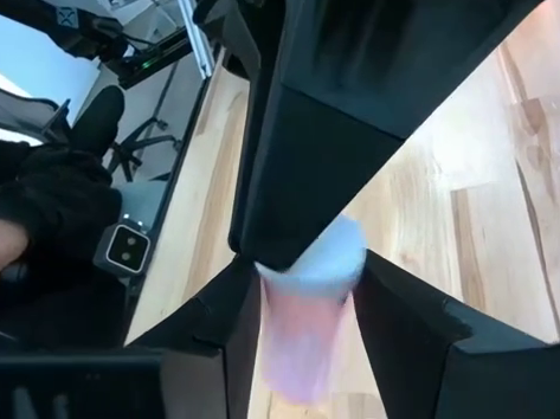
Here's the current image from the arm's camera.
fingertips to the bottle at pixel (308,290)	19 mm.
